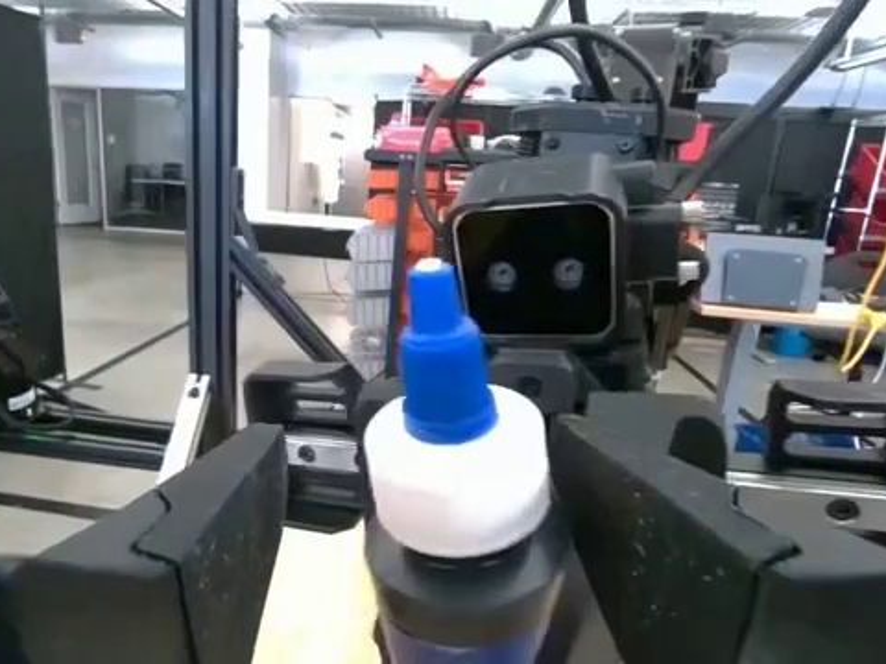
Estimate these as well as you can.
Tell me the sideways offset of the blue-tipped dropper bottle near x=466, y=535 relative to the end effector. 5 millimeters right.
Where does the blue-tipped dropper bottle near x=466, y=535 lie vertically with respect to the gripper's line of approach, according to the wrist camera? 6 millimeters down.
